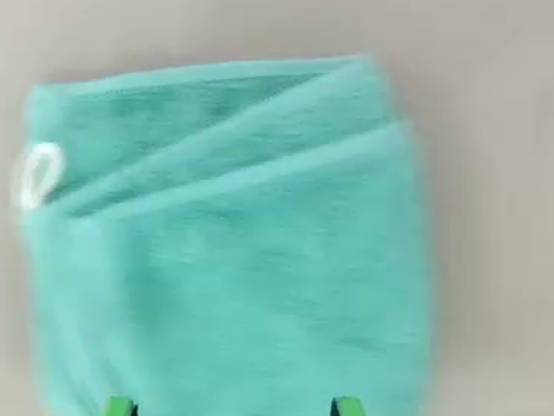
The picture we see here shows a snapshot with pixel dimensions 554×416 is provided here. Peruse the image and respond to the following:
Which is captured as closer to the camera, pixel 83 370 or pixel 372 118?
pixel 372 118

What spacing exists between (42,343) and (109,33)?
0.158m

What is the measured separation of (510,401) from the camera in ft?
0.807

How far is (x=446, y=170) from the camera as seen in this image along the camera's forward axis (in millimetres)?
229

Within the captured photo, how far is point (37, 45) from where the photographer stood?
0.773ft

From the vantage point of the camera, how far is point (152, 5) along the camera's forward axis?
0.747ft

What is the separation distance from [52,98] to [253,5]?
0.319 feet

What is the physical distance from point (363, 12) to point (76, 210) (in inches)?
5.94

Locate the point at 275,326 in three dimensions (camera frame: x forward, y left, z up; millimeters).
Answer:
(225, 0, -50)

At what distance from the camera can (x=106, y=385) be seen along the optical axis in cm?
23.8

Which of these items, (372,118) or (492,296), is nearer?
(372,118)

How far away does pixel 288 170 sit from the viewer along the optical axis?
20.7cm

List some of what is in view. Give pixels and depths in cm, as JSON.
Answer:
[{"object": "folded mint green towel", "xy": [227, 256], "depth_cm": 22.0}]

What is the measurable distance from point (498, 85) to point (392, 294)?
10.2cm

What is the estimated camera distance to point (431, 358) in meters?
0.245

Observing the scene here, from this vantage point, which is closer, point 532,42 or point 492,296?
point 532,42

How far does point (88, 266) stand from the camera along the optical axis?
22.3cm

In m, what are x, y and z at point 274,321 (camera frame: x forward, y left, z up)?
(0.224, 0.001, -0.048)
